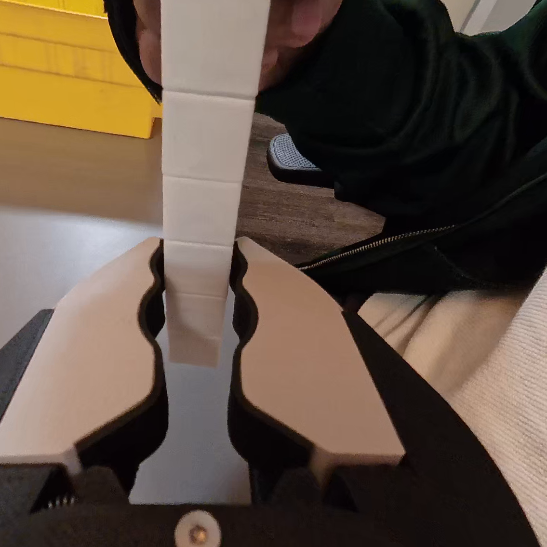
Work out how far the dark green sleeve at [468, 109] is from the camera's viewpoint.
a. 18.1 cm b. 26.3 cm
b
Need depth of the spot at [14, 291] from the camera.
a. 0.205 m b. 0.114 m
a
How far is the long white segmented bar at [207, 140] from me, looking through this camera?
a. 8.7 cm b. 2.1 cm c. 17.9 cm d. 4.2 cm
a
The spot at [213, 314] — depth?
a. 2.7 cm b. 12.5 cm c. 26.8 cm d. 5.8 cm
b
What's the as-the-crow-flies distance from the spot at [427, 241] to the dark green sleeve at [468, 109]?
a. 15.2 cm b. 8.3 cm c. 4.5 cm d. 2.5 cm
b
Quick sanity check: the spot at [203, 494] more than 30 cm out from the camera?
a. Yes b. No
b
